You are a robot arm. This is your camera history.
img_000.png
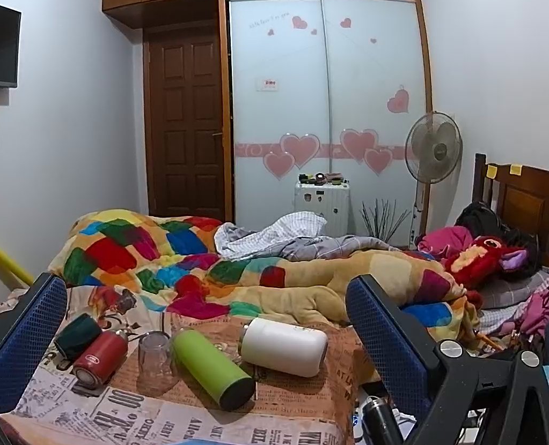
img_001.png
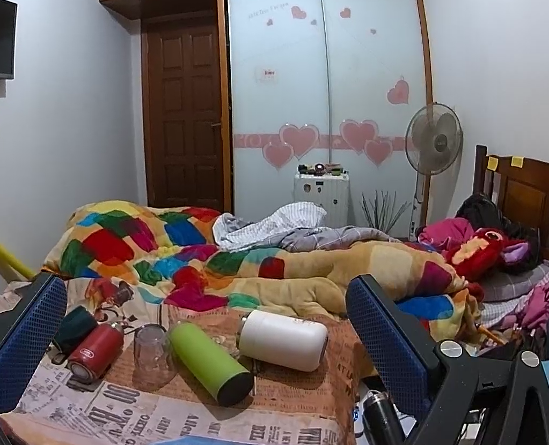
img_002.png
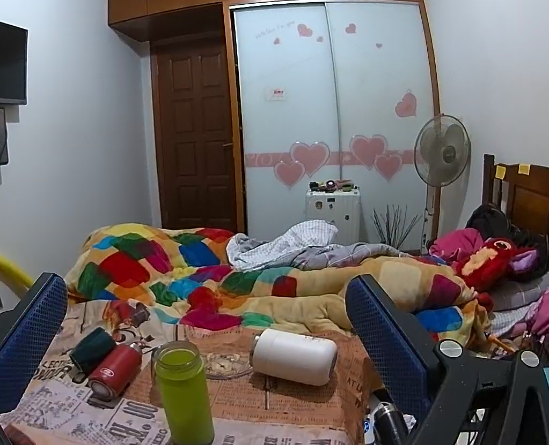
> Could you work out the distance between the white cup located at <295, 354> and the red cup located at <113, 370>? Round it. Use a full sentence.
The red cup located at <113, 370> lies at a distance from the white cup located at <295, 354> of about 31 cm.
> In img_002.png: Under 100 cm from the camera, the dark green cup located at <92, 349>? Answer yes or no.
Yes
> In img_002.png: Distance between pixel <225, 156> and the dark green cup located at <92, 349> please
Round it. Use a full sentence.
As the crow flies, pixel <225, 156> to the dark green cup located at <92, 349> is 263 cm.
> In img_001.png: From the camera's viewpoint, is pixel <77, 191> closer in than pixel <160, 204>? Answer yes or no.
Yes
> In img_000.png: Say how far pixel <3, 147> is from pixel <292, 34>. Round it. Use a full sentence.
The vector from pixel <3, 147> to pixel <292, 34> has a length of 203 cm.
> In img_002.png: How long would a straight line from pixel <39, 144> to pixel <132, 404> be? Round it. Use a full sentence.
Between pixel <39, 144> and pixel <132, 404>, the distance is 170 cm.
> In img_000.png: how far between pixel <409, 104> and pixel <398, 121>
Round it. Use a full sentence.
The distance separating pixel <409, 104> and pixel <398, 121> is roughly 16 cm.
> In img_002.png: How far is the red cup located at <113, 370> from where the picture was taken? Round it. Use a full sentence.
From the lens, the red cup located at <113, 370> is about 48 cm away.
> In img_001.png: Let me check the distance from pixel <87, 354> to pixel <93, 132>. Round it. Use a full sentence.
As the crow flies, pixel <87, 354> to pixel <93, 132> is 223 cm.
